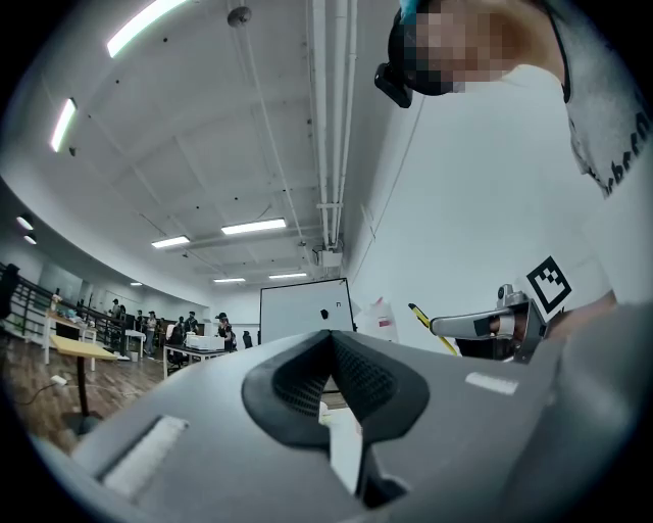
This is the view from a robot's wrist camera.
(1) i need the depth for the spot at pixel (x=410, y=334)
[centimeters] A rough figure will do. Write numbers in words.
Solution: One hundred seventeen centimetres
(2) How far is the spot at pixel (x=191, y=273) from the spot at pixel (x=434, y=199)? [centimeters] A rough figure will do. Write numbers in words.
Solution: Six hundred fifty-five centimetres
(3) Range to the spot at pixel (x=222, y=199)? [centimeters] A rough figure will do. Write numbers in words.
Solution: Two hundred seventy centimetres
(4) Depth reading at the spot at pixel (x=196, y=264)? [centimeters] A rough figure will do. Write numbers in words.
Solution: Four hundred twenty-seven centimetres
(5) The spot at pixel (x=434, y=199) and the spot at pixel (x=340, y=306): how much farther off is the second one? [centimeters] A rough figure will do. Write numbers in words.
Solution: One hundred centimetres
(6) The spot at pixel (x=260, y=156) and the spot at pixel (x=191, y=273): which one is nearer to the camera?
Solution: The spot at pixel (x=260, y=156)
